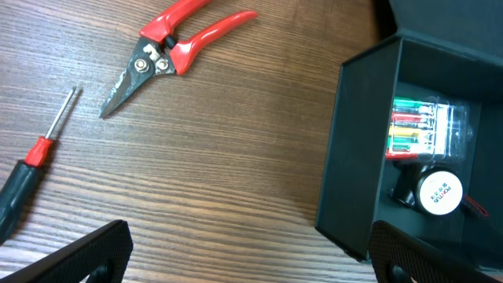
The pliers near <152, 63> is, relative to the gripper in this image, on the left.
Horizontally in the image, the screwdriver near <21, 181> is, relative to the box near <438, 59>, to the left.
Toward the box near <438, 59>, the screwdriver near <21, 181> must move in the image in this vertical direction: up.
